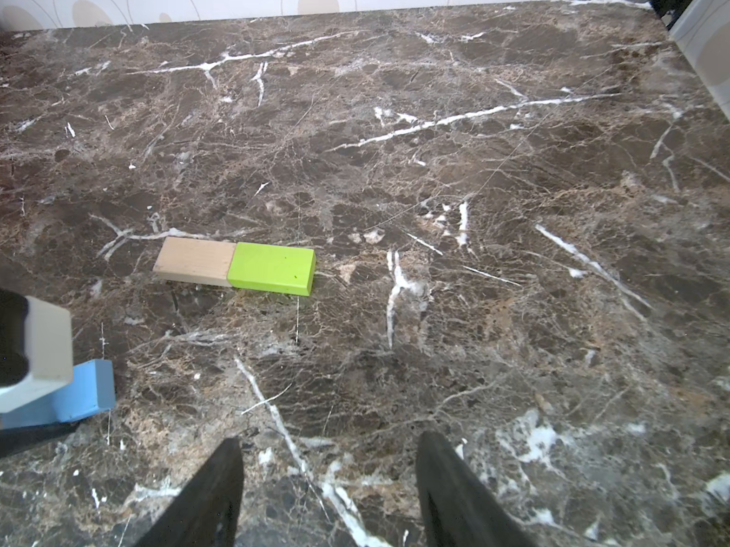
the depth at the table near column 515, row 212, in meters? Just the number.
0.262
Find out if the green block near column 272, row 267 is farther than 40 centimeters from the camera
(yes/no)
no
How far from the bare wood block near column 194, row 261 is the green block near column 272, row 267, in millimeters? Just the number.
60
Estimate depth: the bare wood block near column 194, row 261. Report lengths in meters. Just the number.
0.221
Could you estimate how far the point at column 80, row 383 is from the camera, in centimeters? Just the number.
17.3
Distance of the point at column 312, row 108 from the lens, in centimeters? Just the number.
31.6
